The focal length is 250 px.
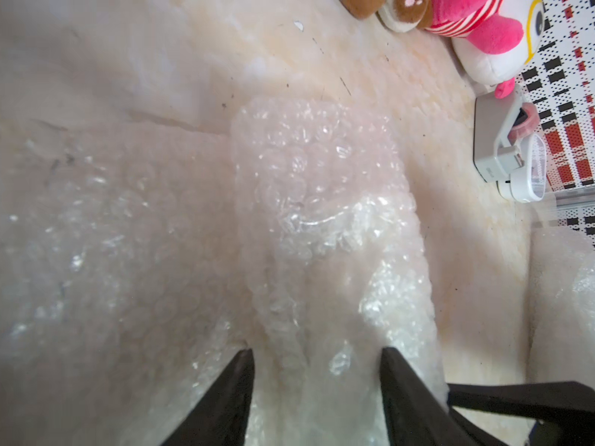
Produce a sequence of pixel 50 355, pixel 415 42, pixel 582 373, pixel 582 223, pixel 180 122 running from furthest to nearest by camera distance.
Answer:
pixel 582 223, pixel 582 373, pixel 415 42, pixel 180 122, pixel 50 355

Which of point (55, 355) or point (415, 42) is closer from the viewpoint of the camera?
point (55, 355)

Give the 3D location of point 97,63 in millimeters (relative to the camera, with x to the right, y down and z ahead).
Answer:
(-77, -58, 102)

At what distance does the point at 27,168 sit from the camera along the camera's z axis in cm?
8.8

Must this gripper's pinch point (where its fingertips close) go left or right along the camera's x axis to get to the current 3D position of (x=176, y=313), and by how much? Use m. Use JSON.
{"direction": "left", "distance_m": 0.056}

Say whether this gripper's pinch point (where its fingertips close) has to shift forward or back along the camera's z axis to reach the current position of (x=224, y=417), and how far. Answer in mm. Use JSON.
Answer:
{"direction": "back", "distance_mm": 25}

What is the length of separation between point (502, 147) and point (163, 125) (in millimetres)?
377

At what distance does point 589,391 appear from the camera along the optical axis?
12.1 centimetres

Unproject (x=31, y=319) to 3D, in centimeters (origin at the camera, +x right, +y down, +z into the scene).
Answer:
(-8.4, 2.9, 8.5)

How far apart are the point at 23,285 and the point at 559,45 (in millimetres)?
723

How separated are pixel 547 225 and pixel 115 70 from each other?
0.789 m

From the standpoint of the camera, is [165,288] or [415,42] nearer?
[165,288]

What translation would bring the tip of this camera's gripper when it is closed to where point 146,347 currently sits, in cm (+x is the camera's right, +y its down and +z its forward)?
(-6.4, -0.5, 0.5)

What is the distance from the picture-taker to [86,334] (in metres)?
0.092

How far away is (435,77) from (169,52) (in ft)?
0.935

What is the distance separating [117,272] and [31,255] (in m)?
0.023

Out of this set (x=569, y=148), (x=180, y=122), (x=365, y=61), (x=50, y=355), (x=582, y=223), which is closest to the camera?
(x=50, y=355)

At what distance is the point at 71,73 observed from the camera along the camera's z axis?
0.097 m

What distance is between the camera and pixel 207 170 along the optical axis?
0.121 meters

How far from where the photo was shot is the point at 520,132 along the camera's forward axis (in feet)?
1.001

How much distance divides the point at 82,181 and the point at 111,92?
35 mm

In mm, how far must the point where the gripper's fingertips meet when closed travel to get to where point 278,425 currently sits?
56

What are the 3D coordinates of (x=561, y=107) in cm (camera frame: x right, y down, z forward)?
(56.3, -23.1, 49.5)

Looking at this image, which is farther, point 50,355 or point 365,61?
point 365,61

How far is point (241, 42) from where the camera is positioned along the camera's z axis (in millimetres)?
139

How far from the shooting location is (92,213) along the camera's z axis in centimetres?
9.6

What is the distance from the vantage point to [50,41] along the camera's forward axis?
0.311 ft
